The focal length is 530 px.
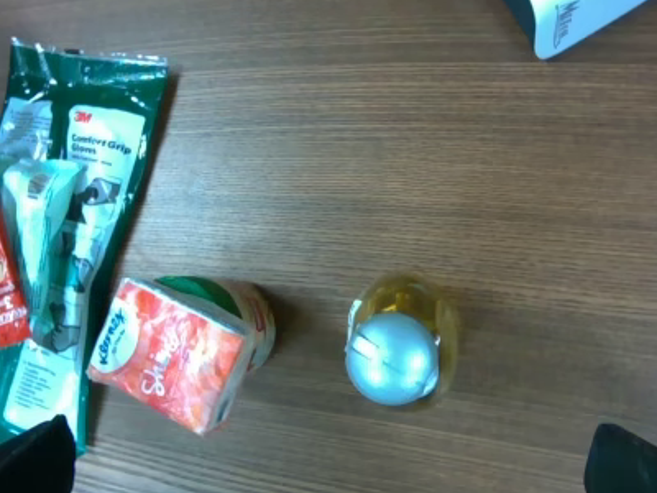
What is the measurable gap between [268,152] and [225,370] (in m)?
0.173

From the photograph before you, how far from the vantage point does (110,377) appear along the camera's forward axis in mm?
259

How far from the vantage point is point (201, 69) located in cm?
38.7

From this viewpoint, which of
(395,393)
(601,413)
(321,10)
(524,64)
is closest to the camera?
(395,393)

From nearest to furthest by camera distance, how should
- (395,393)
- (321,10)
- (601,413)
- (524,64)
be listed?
(395,393) < (601,413) < (524,64) < (321,10)

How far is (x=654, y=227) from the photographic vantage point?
0.309 m

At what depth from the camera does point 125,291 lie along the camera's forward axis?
0.862 feet

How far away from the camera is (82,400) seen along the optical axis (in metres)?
0.374

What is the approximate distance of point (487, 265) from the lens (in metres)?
0.330

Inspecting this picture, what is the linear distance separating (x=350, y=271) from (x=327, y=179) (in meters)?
0.064

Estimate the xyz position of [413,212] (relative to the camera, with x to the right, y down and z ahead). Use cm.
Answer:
(5.4, -2.2, 34.3)

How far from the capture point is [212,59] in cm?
38.6

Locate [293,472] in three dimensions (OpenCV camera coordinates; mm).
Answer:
(-23, 148, 347)

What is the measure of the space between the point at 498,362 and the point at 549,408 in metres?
0.039

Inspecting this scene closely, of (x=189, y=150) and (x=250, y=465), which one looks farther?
(x=189, y=150)

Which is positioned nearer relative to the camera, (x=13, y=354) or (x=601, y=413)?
(x=601, y=413)

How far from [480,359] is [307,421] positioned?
118 millimetres

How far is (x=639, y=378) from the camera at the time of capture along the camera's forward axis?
0.304 metres

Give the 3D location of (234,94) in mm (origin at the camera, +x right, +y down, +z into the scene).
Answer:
(-67, -108, 380)

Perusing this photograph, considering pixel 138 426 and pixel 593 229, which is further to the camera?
pixel 138 426

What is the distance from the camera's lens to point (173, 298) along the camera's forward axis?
0.259 m

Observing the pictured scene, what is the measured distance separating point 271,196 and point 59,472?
0.936 feet

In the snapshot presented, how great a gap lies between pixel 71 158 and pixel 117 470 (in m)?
0.229
